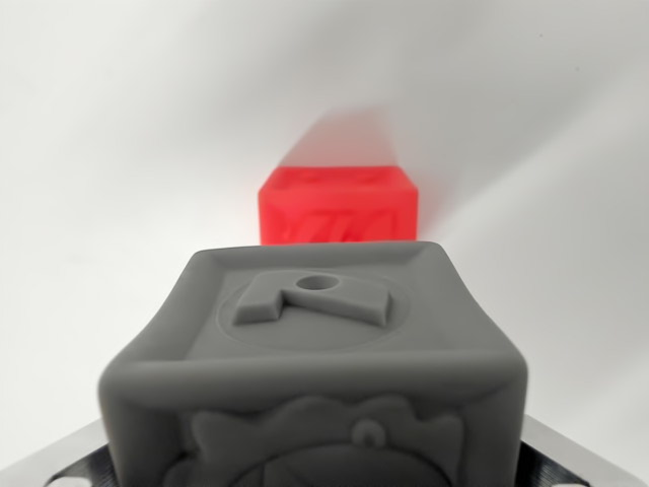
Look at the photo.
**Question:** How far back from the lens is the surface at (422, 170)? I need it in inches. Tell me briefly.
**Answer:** Measured from the camera, the surface at (422, 170) is 8.7 inches away.

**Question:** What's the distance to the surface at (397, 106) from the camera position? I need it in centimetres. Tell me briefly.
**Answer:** The surface at (397, 106) lies at roughly 21.4 centimetres from the camera.

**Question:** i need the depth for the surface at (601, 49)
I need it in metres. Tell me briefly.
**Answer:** The surface at (601, 49) lies at roughly 0.207 metres from the camera.

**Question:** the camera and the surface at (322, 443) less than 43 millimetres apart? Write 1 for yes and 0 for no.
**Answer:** 0

